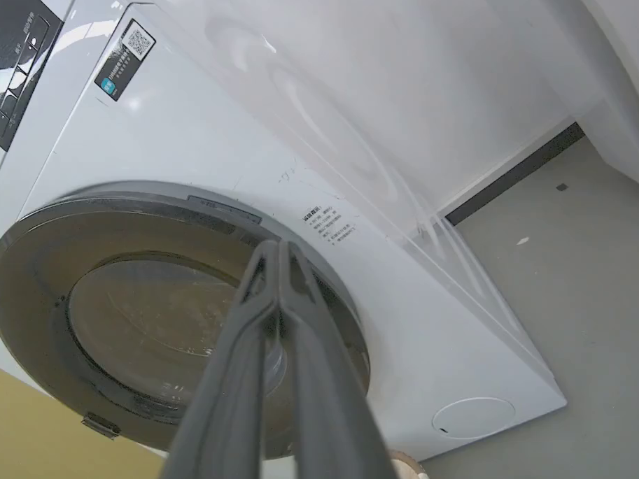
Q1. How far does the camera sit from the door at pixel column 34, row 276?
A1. 35.7 cm.

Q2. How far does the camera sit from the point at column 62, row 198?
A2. 33.4 cm.

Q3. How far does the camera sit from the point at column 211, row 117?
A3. 28.8 cm.

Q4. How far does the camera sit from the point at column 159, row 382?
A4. 53.3 cm.

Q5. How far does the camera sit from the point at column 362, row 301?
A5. 40.6 cm.

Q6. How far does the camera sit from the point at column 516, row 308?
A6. 69.9 cm.

